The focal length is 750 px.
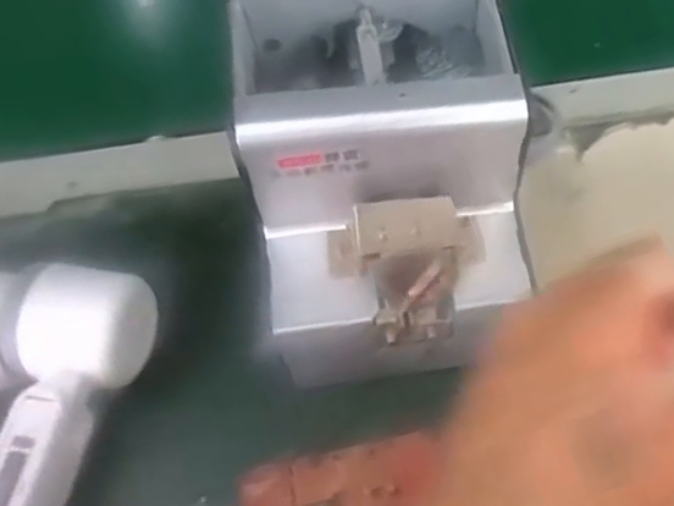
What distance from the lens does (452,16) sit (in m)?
0.372

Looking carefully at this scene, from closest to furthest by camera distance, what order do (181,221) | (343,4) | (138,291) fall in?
(343,4)
(138,291)
(181,221)

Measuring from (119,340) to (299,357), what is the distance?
0.087 m

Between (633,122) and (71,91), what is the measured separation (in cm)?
53.7

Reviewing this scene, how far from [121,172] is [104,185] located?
1.3cm

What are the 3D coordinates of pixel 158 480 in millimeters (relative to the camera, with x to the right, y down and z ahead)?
(-85, 113, 385)

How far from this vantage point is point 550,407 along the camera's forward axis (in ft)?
0.789

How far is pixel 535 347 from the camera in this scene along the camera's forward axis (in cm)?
25.1

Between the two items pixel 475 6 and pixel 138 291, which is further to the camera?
pixel 138 291

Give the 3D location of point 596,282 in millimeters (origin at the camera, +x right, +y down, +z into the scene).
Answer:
(92, 10, 255)

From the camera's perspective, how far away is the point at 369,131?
12.54 inches

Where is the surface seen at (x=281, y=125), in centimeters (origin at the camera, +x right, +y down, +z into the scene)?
(-2.0, -5.1, 32.0)

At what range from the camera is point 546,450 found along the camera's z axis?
0.236 meters

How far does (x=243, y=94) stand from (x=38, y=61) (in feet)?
1.659

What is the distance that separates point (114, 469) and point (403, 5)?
0.265 meters

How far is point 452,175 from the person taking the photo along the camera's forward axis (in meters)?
0.360

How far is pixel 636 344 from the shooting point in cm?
24.5

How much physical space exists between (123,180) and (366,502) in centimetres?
25.8

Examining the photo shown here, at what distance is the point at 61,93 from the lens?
2.554 feet

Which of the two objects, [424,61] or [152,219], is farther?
[152,219]

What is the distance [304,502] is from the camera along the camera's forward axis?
34.4 centimetres

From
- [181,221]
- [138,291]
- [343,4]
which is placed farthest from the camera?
[181,221]

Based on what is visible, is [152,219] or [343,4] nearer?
[343,4]
